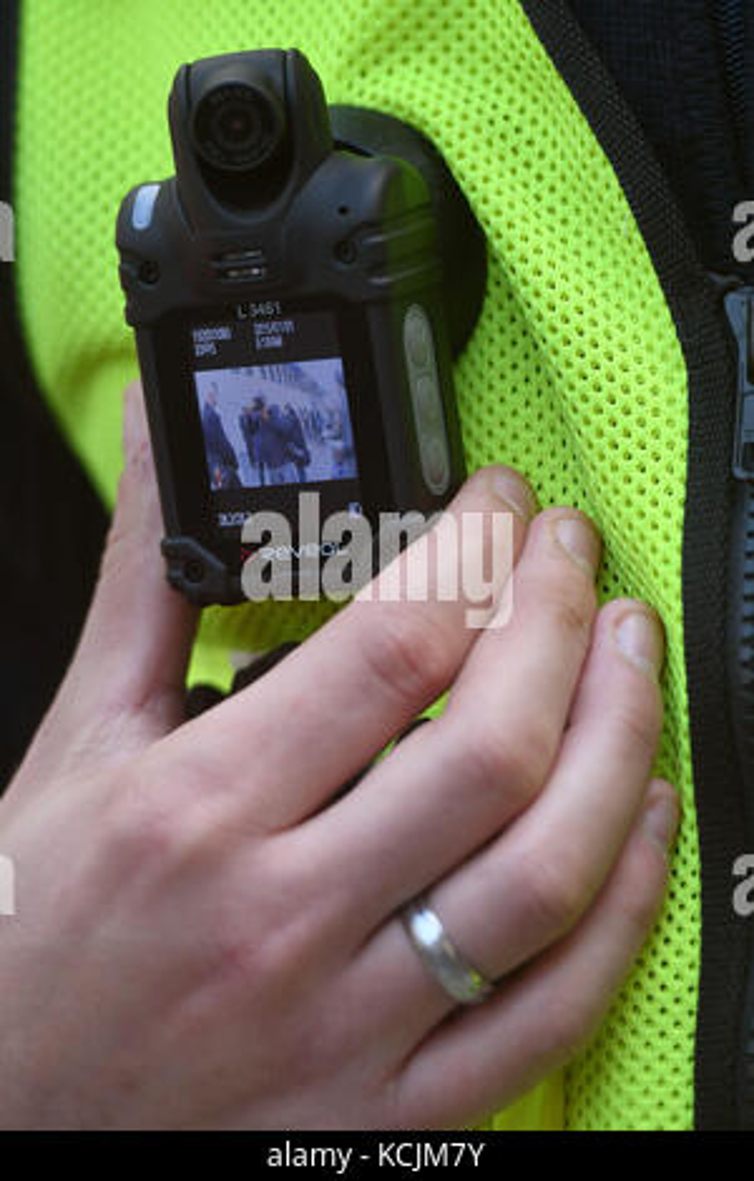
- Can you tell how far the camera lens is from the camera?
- ~0.373 m
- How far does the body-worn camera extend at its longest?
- ~0.091 m
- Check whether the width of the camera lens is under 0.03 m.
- yes
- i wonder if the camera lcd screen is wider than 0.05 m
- no
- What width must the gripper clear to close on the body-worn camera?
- ~0.059 m
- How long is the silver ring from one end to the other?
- ~0.019 m
